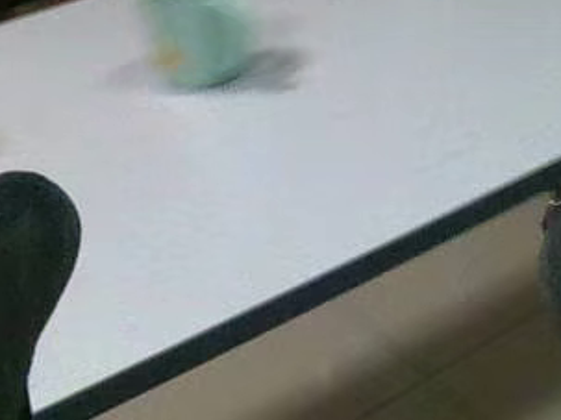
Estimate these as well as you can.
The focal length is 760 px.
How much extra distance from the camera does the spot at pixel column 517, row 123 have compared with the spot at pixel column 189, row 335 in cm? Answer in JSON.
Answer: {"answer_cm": 10.4}
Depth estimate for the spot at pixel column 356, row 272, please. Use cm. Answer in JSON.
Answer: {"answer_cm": 34.4}
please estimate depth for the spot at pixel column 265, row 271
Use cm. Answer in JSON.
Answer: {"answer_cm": 34.6}
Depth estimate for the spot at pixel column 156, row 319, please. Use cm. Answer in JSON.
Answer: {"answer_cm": 33.0}
